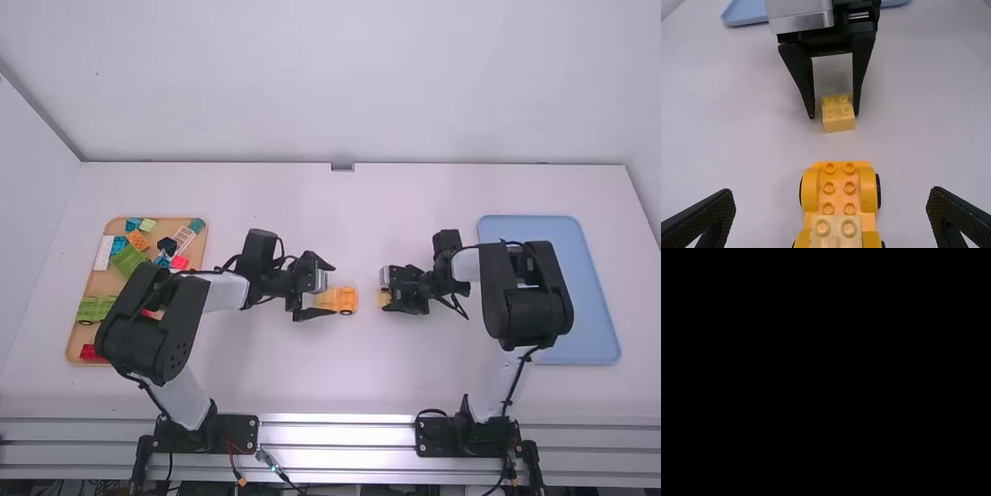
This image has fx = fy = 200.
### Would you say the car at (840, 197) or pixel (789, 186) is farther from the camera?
pixel (789, 186)

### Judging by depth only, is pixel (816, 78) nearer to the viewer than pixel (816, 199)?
no

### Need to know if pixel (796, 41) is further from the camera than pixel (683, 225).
yes

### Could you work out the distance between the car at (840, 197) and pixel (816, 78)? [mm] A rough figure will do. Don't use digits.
one hundred seventy-two millimetres

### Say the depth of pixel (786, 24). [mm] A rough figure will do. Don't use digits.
one hundred forty-five millimetres

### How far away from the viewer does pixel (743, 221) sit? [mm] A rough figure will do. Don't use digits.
one hundred seventy millimetres

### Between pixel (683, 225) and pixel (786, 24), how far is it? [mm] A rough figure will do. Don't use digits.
one hundred thirty-four millimetres

